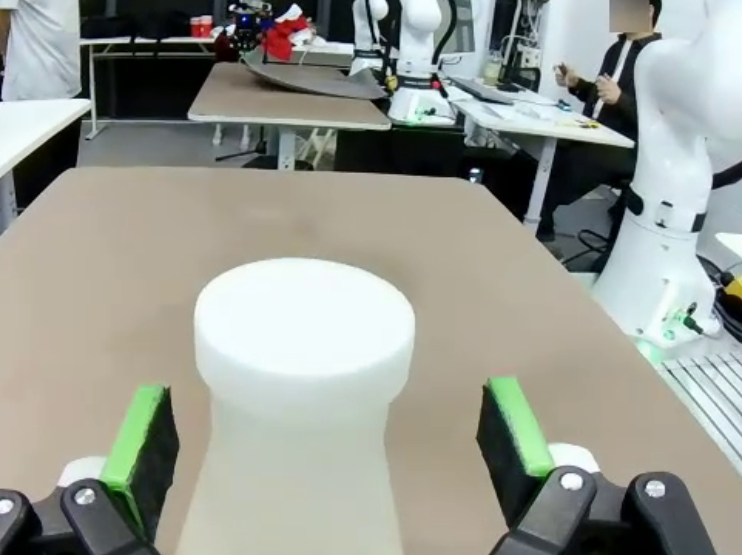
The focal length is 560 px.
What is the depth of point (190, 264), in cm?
50.3
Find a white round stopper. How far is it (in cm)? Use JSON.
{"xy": [306, 338], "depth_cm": 10.9}
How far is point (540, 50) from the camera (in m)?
4.349
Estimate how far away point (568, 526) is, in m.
0.085
